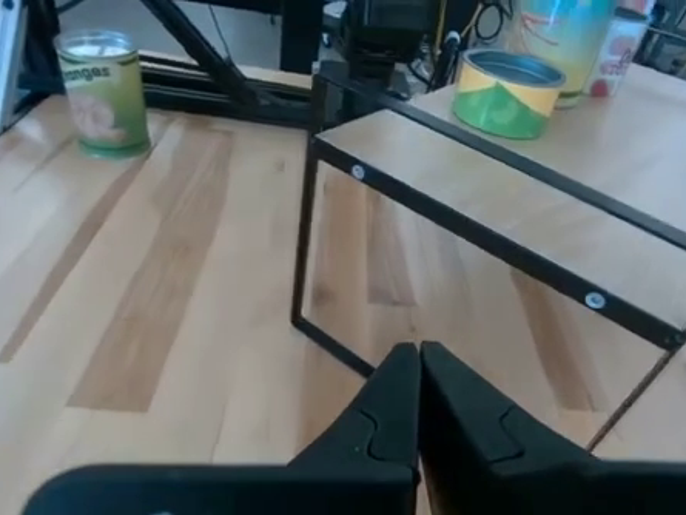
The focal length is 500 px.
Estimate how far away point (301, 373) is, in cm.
33.3
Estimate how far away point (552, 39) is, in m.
0.339
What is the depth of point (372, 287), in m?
0.408
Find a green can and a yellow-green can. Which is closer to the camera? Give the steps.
Green can: at (100, 93), depth: about 44.8 cm
Yellow-green can: at (515, 90), depth: about 29.3 cm
Comparison: 29.3 < 44.8
Answer: yellow-green can
